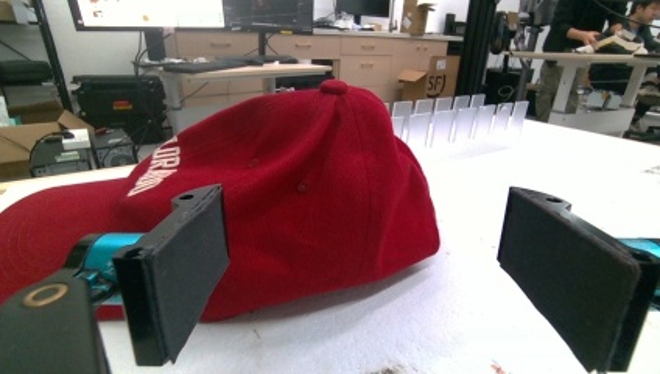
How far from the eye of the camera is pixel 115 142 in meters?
1.52

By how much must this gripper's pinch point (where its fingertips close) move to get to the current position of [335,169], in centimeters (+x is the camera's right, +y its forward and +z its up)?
(-0.7, 6.7, 1.7)

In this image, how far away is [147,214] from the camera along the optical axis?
0.18m

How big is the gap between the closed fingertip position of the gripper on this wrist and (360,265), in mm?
77

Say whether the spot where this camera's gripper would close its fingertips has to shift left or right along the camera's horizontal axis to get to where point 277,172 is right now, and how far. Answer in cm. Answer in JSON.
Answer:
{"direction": "left", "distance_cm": 3.6}

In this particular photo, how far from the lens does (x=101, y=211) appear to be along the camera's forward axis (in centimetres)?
19.6

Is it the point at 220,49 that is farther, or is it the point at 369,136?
the point at 220,49

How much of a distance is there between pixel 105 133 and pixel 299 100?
1.83m

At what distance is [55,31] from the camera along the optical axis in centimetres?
234.6

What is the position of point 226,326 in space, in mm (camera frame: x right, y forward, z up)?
(-54, 176, -73)

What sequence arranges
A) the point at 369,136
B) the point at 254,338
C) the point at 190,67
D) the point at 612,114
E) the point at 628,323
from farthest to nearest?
1. the point at 612,114
2. the point at 190,67
3. the point at 369,136
4. the point at 254,338
5. the point at 628,323

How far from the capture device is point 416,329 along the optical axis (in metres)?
0.18

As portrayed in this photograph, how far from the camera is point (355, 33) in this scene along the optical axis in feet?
9.66

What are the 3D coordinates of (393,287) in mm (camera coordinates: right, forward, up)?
(38, 207, -61)

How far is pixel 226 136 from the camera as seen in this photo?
217 millimetres

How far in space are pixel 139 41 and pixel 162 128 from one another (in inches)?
28.21

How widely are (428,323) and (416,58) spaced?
358.6cm

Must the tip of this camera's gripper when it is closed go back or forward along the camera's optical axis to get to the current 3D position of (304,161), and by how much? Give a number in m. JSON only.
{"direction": "forward", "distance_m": 0.064}

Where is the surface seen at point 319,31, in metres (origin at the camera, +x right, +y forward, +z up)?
(-0.085, 2.748, 1.264)

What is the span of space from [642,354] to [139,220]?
0.873 ft

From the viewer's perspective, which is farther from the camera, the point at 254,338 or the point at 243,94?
the point at 243,94

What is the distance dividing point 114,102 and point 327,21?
1.86 meters

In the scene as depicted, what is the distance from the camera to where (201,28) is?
1599 mm

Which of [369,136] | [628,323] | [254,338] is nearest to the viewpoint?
[628,323]

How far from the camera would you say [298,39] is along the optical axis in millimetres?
2643

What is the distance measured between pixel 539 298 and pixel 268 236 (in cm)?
12.2

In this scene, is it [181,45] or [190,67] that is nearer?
[190,67]
